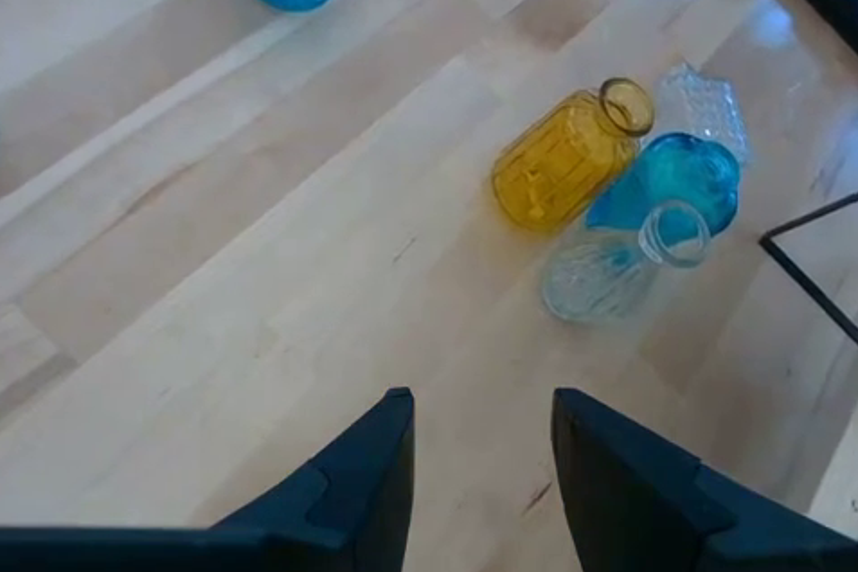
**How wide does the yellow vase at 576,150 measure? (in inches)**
Approximately 2.1 inches.

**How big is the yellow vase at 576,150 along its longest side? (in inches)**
About 4.4 inches.

